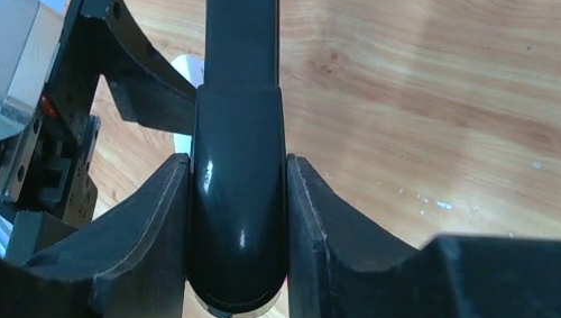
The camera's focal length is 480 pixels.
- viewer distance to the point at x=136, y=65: 221 mm
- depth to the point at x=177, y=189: 120 mm
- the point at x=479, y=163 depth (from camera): 287 mm
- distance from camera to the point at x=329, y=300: 75 mm
